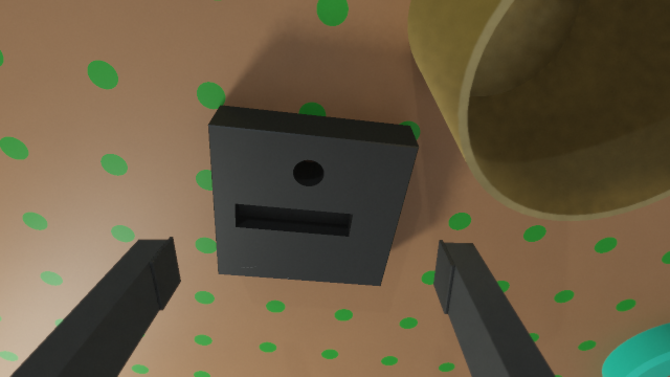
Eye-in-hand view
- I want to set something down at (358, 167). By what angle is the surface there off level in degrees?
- about 0°
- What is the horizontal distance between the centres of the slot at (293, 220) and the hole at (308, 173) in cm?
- about 2.7 centimeters
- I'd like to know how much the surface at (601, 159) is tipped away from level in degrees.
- about 88°
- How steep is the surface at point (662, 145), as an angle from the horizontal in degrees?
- about 88°
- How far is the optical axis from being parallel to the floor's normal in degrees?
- about 34°
